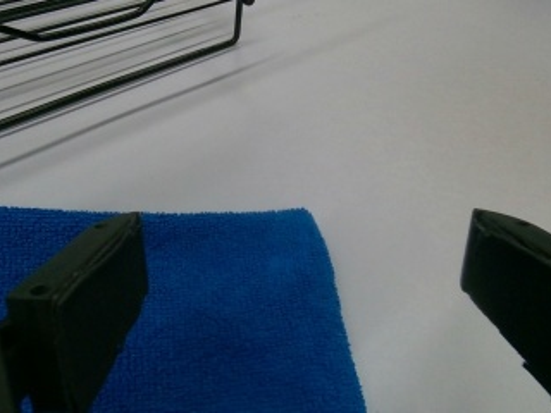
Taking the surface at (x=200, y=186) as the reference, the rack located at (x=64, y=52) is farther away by 2 in.
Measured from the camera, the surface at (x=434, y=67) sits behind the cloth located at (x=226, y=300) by 5 in.
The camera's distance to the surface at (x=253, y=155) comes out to 8 in.
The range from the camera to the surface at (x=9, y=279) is 5 in.
